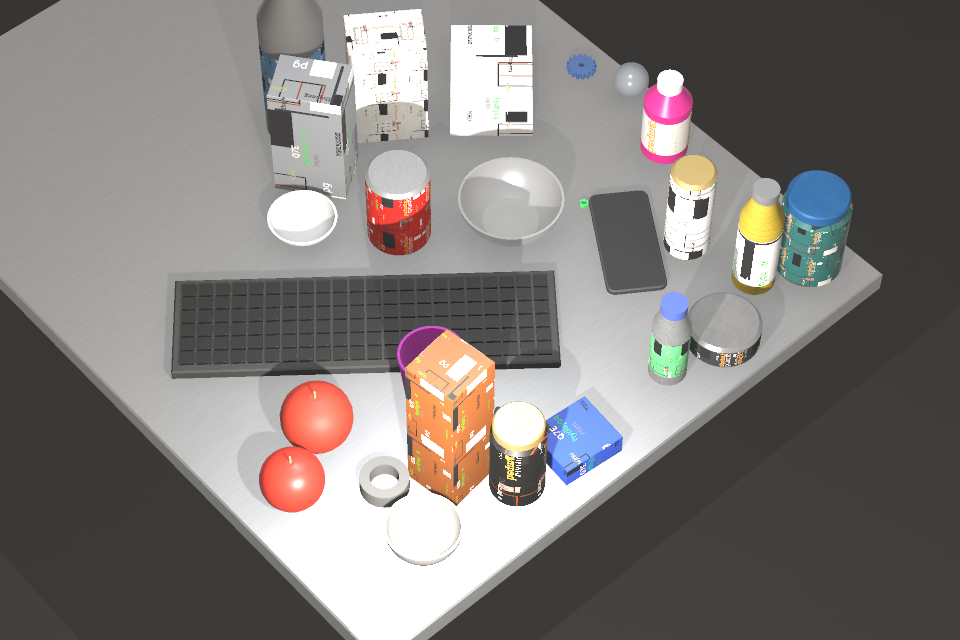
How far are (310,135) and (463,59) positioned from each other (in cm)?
27.2

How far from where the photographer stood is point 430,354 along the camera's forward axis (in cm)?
255.8

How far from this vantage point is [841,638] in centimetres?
360.9

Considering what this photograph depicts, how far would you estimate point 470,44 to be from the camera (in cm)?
305.5

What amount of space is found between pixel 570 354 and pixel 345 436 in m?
0.284

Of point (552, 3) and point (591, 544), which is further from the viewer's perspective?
point (552, 3)

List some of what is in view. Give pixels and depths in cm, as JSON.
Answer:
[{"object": "jar", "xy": [814, 228], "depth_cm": 277.9}]

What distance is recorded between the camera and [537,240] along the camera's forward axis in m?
2.906

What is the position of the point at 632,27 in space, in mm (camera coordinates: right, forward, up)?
(264, 4329, 507)

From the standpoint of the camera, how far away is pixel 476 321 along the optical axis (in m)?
2.814

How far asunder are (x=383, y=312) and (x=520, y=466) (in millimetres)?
304

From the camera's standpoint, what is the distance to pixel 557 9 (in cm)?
435.4

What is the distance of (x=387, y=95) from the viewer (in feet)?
9.615

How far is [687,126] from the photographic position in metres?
2.941

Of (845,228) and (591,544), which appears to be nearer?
(845,228)

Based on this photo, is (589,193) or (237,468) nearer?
(237,468)

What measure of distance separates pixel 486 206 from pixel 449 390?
1.474ft

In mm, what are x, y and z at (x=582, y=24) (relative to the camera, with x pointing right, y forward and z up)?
(178, 4333, 513)
